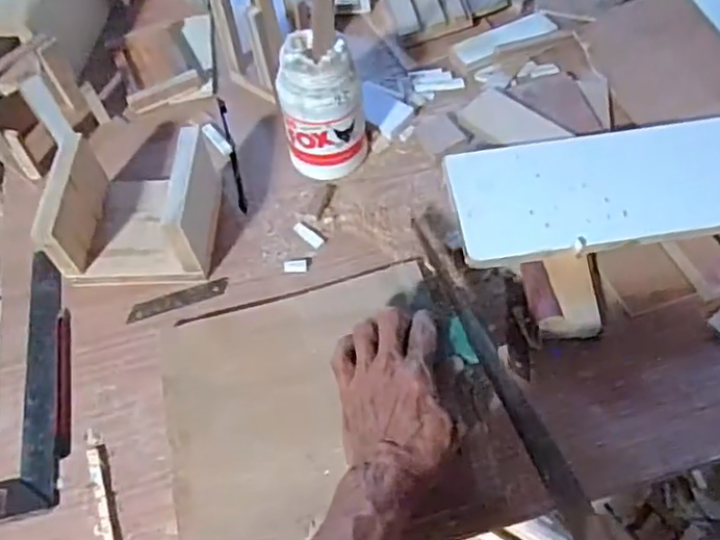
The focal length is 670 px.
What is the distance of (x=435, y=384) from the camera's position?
0.49m

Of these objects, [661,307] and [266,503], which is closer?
[266,503]

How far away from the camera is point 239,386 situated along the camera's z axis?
0.54 meters

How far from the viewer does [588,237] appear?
583 mm

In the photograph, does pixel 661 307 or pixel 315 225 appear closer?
pixel 661 307

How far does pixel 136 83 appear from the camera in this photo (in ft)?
2.50

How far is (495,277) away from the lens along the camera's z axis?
0.61 metres

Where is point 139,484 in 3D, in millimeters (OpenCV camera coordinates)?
(-172, 167, 528)

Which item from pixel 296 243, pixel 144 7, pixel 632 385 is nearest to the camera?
pixel 632 385

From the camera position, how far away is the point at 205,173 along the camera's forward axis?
63.0cm

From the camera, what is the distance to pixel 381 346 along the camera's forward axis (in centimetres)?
50.6

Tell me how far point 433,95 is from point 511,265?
233mm

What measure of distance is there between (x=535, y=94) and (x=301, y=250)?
0.30 meters

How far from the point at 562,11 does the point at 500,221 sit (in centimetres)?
33.6

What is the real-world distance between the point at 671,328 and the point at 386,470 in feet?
0.94

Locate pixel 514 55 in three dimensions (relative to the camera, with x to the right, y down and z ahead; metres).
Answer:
(0.173, -0.240, 0.748)

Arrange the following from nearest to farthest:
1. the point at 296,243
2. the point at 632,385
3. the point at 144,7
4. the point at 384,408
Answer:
the point at 384,408 < the point at 632,385 < the point at 296,243 < the point at 144,7

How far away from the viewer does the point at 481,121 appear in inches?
27.07

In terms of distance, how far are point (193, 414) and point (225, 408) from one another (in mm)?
26

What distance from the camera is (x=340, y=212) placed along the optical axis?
0.65 m

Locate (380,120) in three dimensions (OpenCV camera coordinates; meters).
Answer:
(0.021, -0.158, 0.705)

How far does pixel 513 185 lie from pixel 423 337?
183 millimetres
